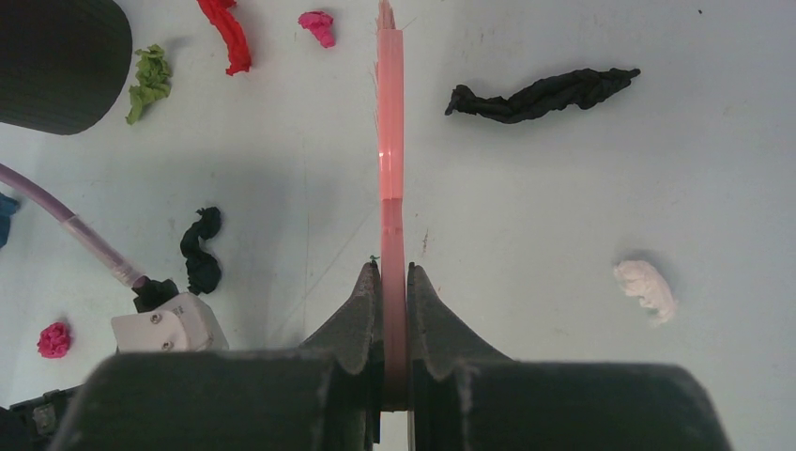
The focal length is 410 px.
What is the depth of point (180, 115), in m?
0.445
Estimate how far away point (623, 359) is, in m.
0.288
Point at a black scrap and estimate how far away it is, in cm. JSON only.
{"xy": [581, 88], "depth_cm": 30.5}
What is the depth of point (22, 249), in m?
0.503
